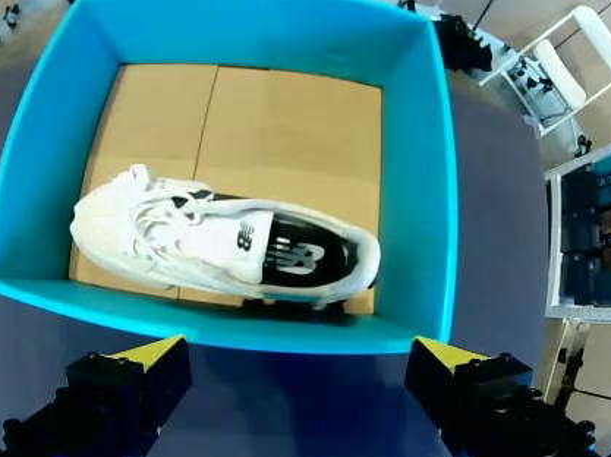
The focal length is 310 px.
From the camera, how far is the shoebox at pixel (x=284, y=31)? The shoebox at pixel (x=284, y=31) sits about 27.8 cm away.
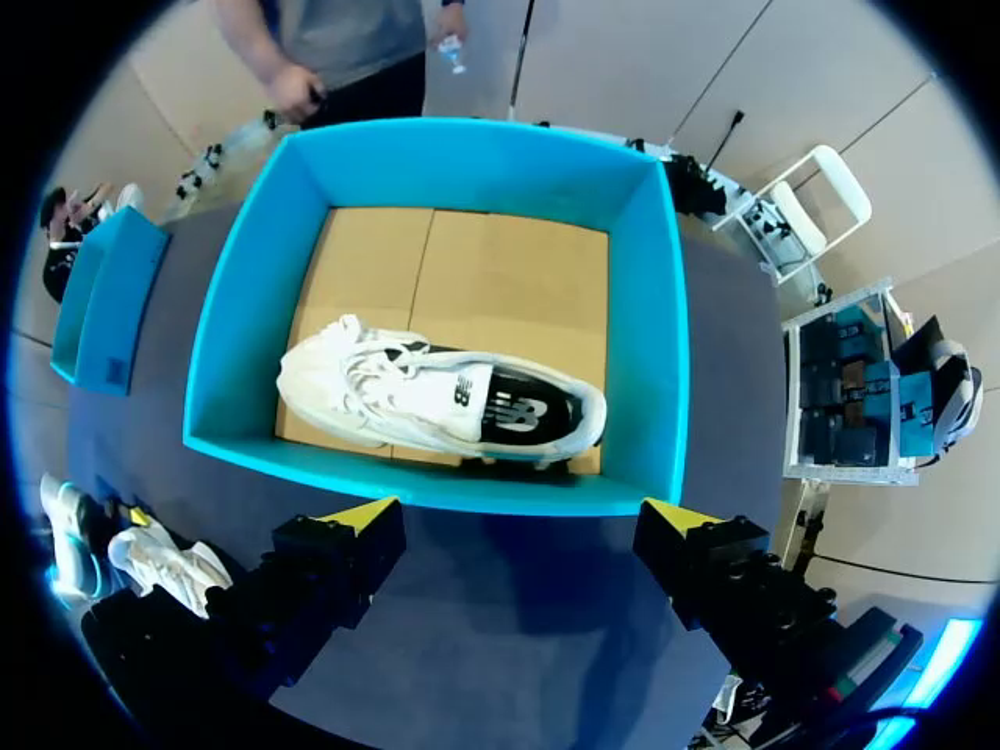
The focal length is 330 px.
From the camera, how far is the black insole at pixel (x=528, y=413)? The black insole at pixel (x=528, y=413) sits about 27.4 cm away.
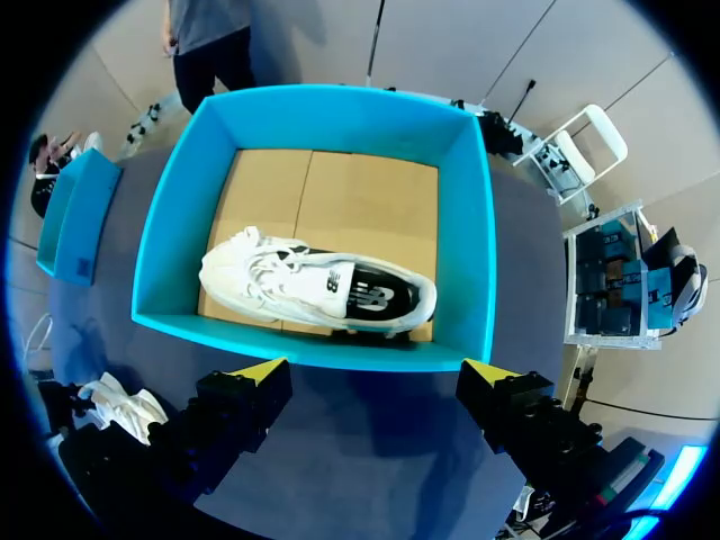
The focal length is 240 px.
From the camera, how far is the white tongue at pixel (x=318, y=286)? The white tongue at pixel (x=318, y=286) sits about 21.7 cm away.
